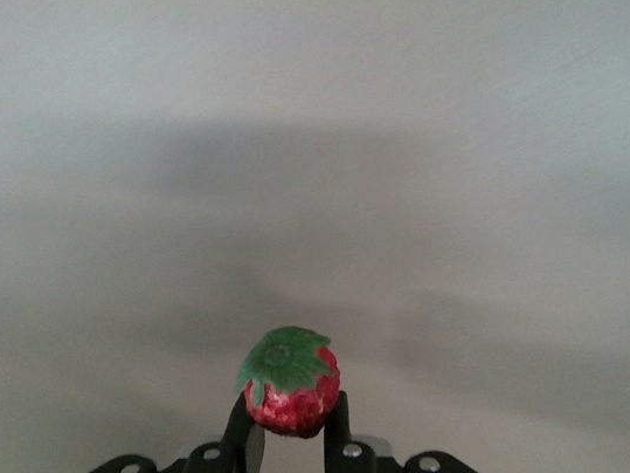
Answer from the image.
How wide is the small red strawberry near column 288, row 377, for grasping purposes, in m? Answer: 0.031 metres
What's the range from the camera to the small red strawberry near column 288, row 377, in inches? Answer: 5.4 inches
